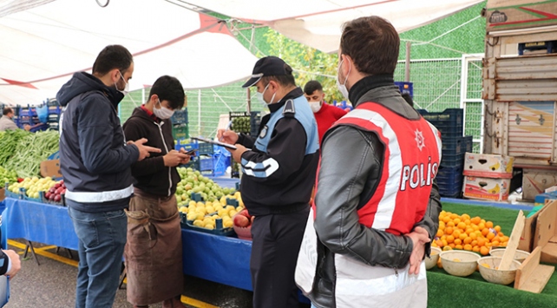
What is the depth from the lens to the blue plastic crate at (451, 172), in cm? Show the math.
Opposite edges: (436, 175), (463, 175)
Actual span parallel to the image plane ~ 33.6 cm
Apparent span = 463 - 436 = 27 px
Focal length ~ 450 px
Depth = focal length * actual span / apparent span = 450 * 33.6 / 27 = 560.0 cm
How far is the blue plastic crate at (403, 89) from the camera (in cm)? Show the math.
Opposite edges: (394, 83), (413, 83)
Actual span parallel to the image plane ~ 28.4 cm
Apparent span = 413 - 394 = 19 px
Depth = focal length * actual span / apparent span = 450 * 28.4 / 19 = 672.6 cm
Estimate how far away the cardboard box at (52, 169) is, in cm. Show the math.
Opposite edges: (39, 168), (60, 168)
Actual span parallel to the image plane ~ 28.7 cm
Apparent span = 60 - 39 = 21 px
Depth = focal length * actual span / apparent span = 450 * 28.7 / 21 = 615.0 cm
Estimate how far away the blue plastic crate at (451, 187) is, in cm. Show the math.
Opposite edges: (436, 181), (463, 181)
Actual span parallel to the image plane ~ 34.0 cm
Apparent span = 463 - 436 = 27 px
Depth = focal length * actual span / apparent span = 450 * 34.0 / 27 = 566.7 cm
